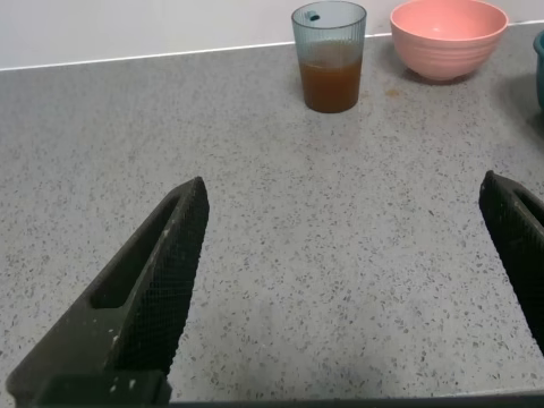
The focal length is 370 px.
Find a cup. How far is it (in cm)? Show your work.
Position in the image: (329, 56)
Opposite edges: (298, 57), (362, 57)
Apparent span = 362 − 298 = 64 px
Actual span ≈ 7.3 cm
Distance = focal length × actual span ÷ apparent span = 370 × 7.3 ÷ 64 = 42.2 cm
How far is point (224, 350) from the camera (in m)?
0.258
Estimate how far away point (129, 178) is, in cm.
39.7
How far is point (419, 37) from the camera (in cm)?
43.9
